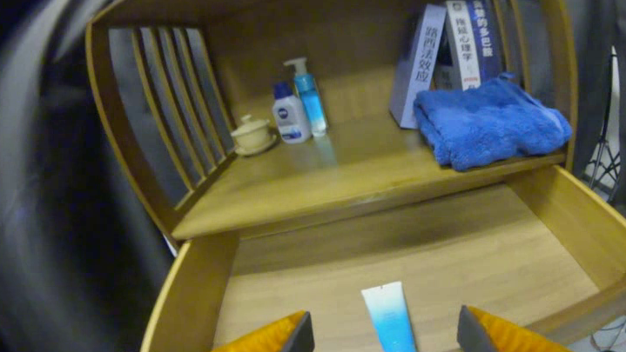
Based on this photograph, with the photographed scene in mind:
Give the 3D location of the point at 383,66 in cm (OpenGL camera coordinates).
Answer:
(13.5, 27.3, -55.7)

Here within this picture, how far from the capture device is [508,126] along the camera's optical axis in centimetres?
24.9

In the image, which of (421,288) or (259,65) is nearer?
(421,288)

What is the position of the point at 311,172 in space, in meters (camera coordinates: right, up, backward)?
(-0.003, 0.006, -0.406)

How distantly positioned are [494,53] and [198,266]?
1.886 ft

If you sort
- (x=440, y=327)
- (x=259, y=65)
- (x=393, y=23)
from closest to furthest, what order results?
1. (x=440, y=327)
2. (x=393, y=23)
3. (x=259, y=65)

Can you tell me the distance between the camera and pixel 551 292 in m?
0.208

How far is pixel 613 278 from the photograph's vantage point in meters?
0.151

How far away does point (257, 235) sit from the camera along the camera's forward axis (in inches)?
19.38

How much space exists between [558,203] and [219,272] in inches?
19.36

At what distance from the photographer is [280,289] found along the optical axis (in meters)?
0.361

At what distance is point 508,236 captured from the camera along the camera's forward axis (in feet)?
1.020

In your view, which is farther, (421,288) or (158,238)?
(158,238)

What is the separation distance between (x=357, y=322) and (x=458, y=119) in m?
0.292

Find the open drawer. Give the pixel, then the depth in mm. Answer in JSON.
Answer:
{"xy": [587, 226], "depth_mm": 203}

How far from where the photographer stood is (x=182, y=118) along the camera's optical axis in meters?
0.446

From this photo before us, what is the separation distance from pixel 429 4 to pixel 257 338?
49.7 cm

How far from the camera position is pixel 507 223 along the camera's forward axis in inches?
13.11
